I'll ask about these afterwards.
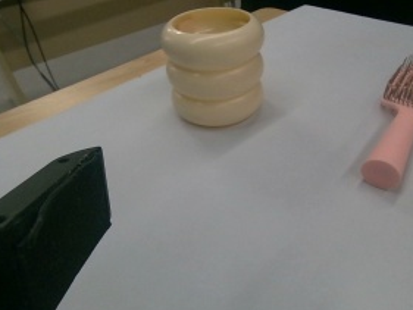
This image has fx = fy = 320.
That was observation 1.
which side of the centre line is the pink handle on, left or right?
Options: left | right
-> right
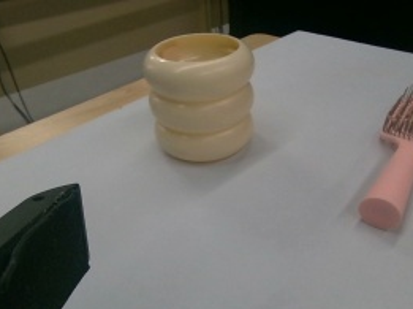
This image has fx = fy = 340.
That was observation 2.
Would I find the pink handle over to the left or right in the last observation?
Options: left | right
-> right
